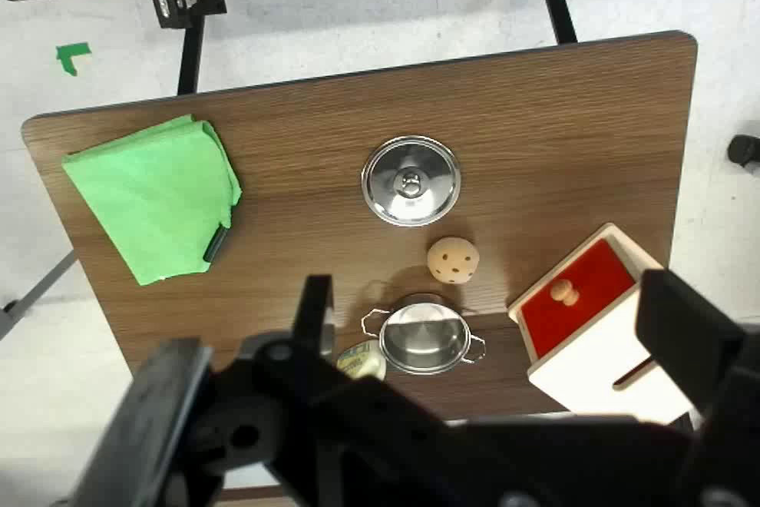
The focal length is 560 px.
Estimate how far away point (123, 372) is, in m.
1.675
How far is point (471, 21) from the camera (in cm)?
114.6
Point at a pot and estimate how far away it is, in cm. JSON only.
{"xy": [426, 337], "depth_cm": 66.2}
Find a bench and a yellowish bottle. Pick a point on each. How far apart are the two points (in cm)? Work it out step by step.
Bench: pixel (555, 107), depth ≈ 51.9 cm
Yellowish bottle: pixel (365, 361), depth ≈ 65.6 cm
Difference across the image ≈ 32.2 cm
Depth difference = 65.6 − 51.9 = 13.7 cm
Straight-line distance = √(difference across the image² + depth difference²) = √(32.2² + 13.7²) = 35.0 cm
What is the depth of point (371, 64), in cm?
119.3
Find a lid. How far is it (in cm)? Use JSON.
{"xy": [412, 180], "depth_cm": 55.4}
